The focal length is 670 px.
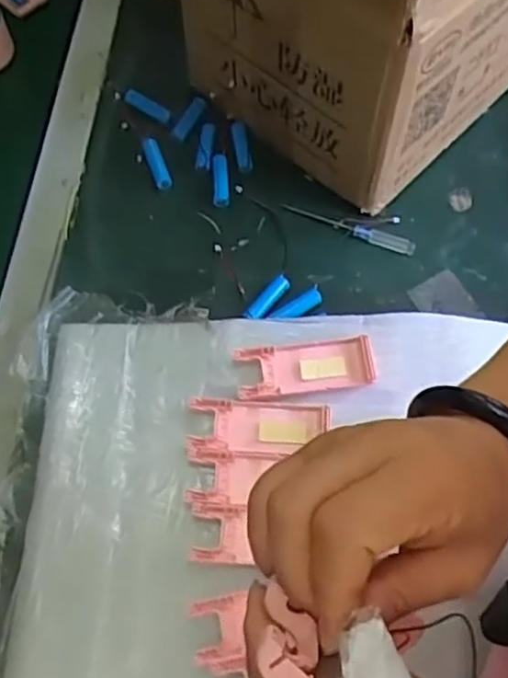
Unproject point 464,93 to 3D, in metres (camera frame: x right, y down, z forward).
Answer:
(0.173, -0.201, 0.552)

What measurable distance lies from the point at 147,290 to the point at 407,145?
240mm

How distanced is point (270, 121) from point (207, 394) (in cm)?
24.9

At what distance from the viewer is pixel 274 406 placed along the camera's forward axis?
0.498 m

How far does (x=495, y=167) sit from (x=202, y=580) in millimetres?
433

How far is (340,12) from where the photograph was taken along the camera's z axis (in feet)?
1.430

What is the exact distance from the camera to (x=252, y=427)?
494 millimetres

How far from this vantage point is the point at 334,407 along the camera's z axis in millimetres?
500

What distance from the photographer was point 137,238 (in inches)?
22.87

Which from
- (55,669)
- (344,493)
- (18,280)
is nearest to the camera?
(344,493)

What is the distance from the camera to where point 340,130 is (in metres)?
0.526

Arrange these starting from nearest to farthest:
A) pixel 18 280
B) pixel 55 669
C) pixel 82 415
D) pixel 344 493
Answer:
pixel 344 493 < pixel 55 669 < pixel 82 415 < pixel 18 280

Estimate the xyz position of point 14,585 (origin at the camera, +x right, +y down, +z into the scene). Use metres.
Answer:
(-0.162, 0.167, 0.456)

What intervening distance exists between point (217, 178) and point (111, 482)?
0.283 metres

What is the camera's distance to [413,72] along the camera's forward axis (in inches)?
17.88

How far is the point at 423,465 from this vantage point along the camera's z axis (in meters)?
0.221

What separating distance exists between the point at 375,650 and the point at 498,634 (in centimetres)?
20.7

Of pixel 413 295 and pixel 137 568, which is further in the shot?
pixel 413 295

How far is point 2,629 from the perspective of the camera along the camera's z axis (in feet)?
1.456

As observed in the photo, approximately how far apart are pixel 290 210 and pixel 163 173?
11.8 centimetres

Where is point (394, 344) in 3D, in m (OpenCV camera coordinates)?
(0.110, 0.004, 0.527)

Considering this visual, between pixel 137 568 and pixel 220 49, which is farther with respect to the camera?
pixel 220 49
